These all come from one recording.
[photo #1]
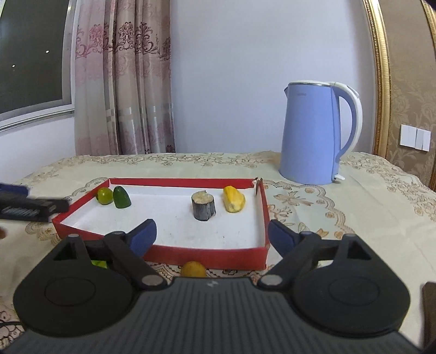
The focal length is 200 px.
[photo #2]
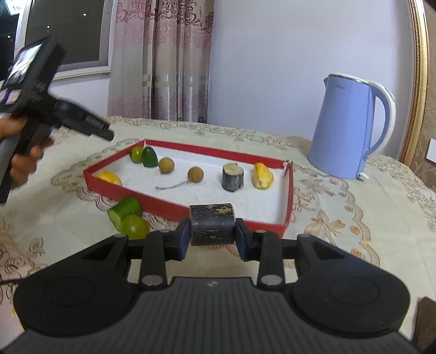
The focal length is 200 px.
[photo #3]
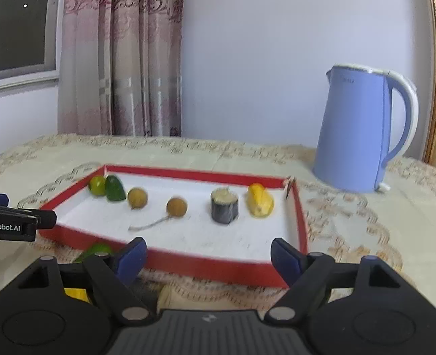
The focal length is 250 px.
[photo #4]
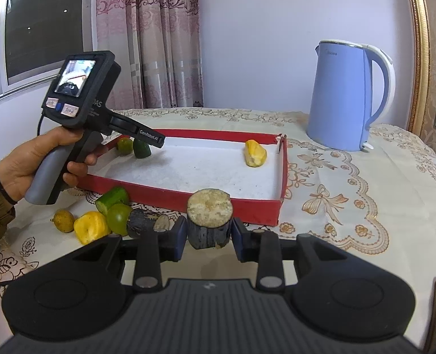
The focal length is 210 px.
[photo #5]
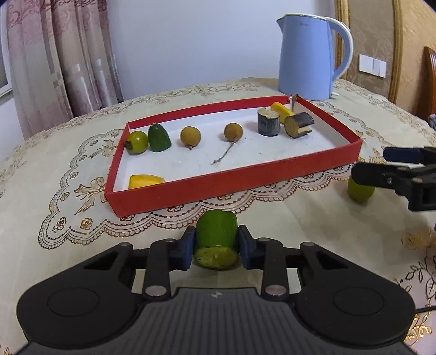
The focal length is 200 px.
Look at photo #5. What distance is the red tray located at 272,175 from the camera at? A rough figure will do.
207 millimeters
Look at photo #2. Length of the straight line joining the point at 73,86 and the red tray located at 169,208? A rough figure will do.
1081 millimeters
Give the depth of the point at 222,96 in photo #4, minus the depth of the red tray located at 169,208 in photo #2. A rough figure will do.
1110 millimeters
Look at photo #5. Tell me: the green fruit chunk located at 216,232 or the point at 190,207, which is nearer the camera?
the green fruit chunk located at 216,232
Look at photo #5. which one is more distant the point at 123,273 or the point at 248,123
the point at 248,123
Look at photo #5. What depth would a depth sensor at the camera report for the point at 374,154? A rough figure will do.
254 millimeters
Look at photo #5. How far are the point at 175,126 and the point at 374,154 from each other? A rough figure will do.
339 millimeters
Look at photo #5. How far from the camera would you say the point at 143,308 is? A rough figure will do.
53 millimeters
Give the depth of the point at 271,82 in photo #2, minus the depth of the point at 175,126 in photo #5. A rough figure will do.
792 millimeters
